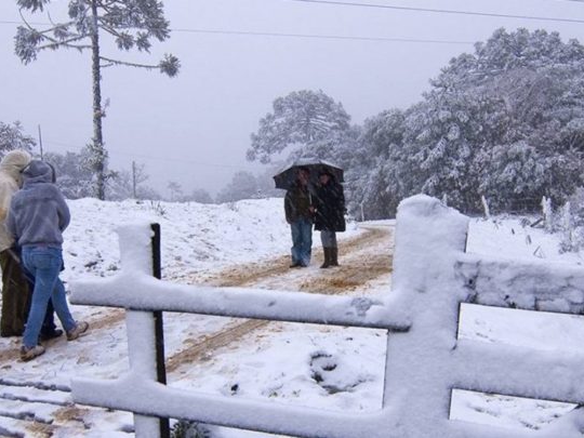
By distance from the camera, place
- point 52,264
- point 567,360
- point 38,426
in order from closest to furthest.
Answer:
point 567,360 → point 38,426 → point 52,264

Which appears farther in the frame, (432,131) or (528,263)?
(432,131)

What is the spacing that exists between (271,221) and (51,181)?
10777mm

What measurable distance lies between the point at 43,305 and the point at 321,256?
6441mm

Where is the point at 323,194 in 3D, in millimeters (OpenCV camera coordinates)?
(567, -439, 8350)

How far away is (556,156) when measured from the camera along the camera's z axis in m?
24.8

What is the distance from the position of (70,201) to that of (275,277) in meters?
6.77

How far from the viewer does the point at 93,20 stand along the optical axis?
18.6 metres

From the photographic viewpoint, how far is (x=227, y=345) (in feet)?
14.8

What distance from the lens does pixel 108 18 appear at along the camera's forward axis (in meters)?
19.2

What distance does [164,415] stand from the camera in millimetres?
1992

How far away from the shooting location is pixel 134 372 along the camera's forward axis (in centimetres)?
203

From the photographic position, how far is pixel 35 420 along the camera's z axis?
3.20m

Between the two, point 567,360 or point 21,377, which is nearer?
point 567,360

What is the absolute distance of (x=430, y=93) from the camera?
3101cm

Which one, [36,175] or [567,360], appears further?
[36,175]

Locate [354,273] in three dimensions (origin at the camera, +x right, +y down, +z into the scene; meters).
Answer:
(1.06, 0.92, 8.00)

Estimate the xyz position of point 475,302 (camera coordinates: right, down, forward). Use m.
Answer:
(0.63, 0.29, 1.61)

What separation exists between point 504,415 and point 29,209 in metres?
4.33

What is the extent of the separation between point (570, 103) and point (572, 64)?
22.3 feet

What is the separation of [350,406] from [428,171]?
89.8 ft

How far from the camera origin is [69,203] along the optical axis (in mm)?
11745

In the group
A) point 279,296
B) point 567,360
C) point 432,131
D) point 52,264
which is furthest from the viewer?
point 432,131
